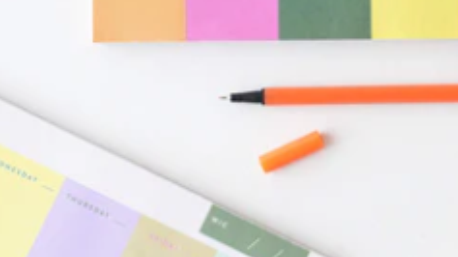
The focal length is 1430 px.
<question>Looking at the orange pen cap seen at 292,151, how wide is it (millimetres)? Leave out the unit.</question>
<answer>9</answer>
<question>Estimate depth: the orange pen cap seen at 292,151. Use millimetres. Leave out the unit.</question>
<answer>708</answer>
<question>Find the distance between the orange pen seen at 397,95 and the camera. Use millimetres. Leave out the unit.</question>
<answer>710</answer>
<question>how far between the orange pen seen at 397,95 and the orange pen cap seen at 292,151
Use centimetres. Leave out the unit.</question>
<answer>5.9</answer>
